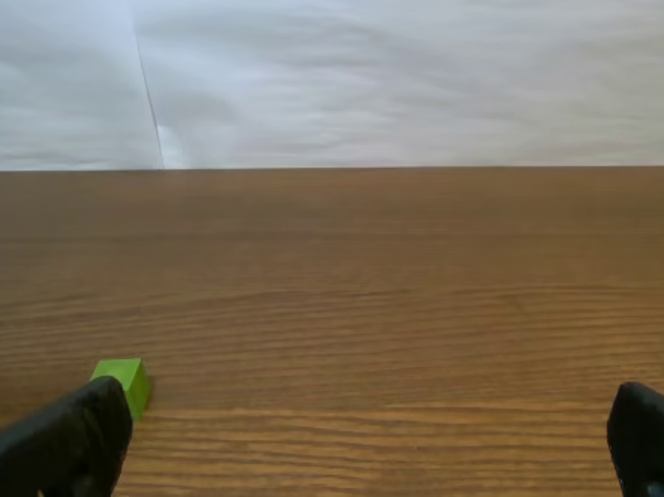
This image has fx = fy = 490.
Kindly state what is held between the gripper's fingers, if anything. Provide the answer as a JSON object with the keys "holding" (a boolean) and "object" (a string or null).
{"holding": false, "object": null}
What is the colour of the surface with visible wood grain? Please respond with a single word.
Brown
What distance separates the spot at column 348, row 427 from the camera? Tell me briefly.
Roughly 29.7 cm from the viewpoint.
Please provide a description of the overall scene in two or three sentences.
The photograph shows a largely empty brown surface with a visible wood grain, bordered at the back by a white, slightly wrinkled backdrop. A small green block rests on the left side of the surface, partly hidden by a dark gripper finger. A second dark finger is visible at the lower right edge.
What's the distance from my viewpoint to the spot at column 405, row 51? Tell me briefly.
That's 55.2 cm.
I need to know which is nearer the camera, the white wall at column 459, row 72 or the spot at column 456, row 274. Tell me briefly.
The spot at column 456, row 274, by the look of it.
